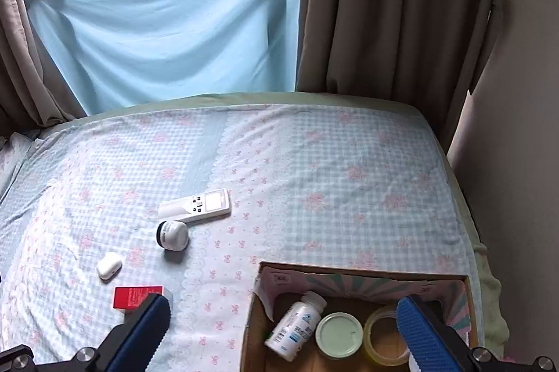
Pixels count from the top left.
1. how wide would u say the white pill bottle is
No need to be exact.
0.05 metres.
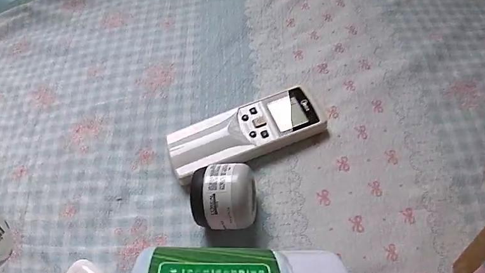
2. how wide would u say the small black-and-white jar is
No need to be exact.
0.05 metres.
